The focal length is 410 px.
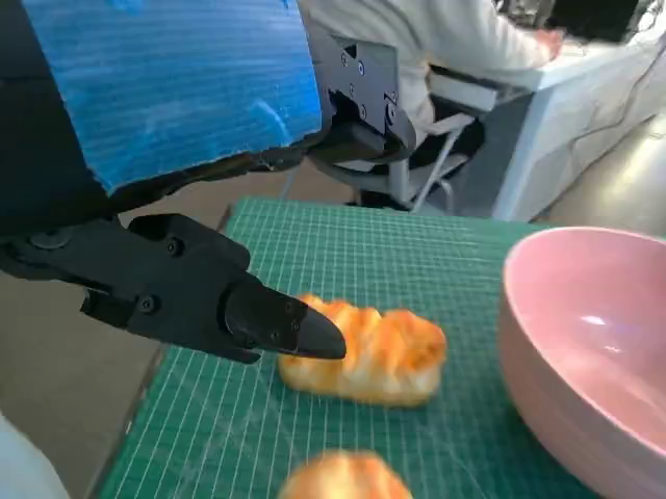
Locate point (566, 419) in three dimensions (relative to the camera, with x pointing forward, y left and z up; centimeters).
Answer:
(17.3, -10.1, -7.2)

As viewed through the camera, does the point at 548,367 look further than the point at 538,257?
No

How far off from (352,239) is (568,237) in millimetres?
203

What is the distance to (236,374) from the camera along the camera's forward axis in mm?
273

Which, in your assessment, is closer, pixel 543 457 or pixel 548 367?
pixel 548 367

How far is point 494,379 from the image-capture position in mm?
293

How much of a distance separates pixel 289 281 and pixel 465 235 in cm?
20.7

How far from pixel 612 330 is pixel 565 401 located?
0.144m

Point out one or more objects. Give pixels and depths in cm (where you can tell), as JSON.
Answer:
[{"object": "round bread", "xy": [342, 479]}, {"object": "bowl", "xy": [593, 342], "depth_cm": 27.7}]

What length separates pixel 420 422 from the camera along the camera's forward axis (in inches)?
10.21

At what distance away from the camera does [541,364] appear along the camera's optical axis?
177 mm

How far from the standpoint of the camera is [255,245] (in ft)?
1.299

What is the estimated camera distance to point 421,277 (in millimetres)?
382

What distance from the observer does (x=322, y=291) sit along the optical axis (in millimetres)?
353

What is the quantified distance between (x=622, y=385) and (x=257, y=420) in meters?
0.234

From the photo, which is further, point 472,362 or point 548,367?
point 472,362

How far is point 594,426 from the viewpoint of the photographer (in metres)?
0.161

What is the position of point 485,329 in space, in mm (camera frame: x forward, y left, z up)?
(334, -126, -63)
